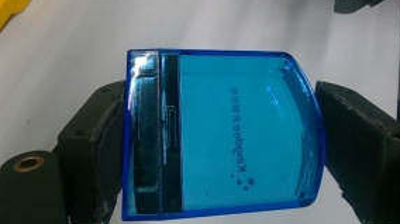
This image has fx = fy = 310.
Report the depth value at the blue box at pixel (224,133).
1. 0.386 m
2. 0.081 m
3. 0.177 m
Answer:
2.
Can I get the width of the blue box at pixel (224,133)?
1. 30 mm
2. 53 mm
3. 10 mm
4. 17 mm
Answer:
2.
